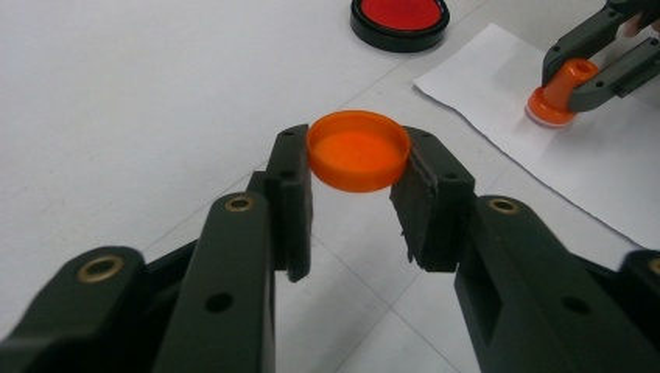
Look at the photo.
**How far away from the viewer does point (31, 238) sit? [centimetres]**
14.8 cm

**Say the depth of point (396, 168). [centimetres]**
9.5 cm

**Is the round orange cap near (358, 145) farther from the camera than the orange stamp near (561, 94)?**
No

